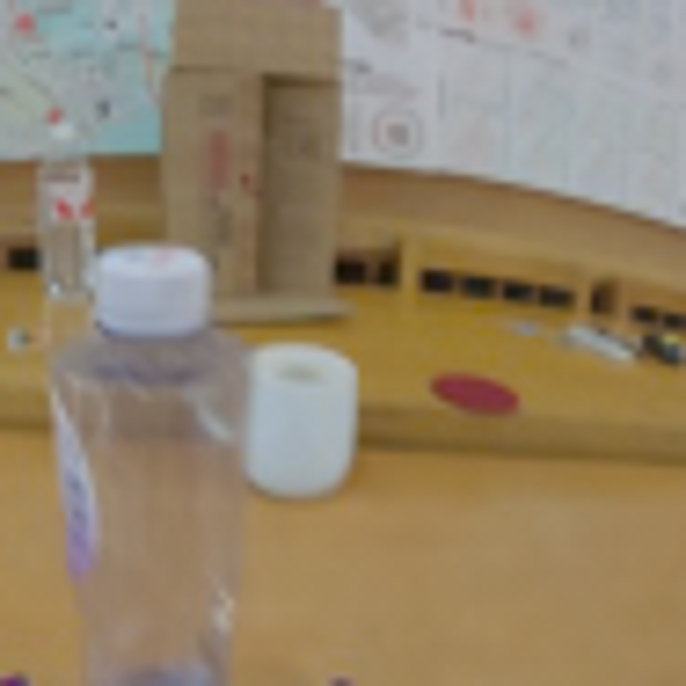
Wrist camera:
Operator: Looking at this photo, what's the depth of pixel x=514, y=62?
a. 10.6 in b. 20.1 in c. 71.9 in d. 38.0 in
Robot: d
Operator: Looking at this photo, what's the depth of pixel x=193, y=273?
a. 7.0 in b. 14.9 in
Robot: a
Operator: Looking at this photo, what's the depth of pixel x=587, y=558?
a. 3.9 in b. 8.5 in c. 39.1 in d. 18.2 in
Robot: d
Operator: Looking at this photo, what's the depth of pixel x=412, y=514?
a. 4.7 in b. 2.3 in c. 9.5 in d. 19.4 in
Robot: d
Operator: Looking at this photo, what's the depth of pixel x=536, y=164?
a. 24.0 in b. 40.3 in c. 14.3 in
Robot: b
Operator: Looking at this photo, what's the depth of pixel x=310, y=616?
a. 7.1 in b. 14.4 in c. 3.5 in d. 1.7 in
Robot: b
